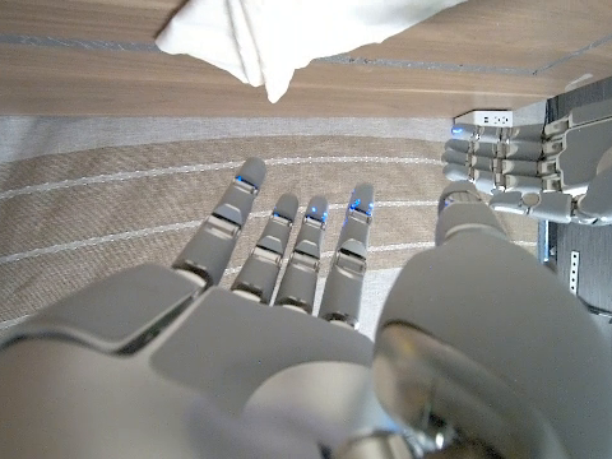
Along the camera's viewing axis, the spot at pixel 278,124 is 66.1 centimeters out.
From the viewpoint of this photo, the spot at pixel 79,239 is 58.2 centimeters away.
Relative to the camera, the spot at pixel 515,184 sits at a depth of 26.6 centimeters.
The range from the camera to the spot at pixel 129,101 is 51.9 centimeters.
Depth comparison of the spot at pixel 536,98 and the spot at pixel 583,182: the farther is the spot at pixel 536,98.
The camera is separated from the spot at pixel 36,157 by 56.3 centimeters.
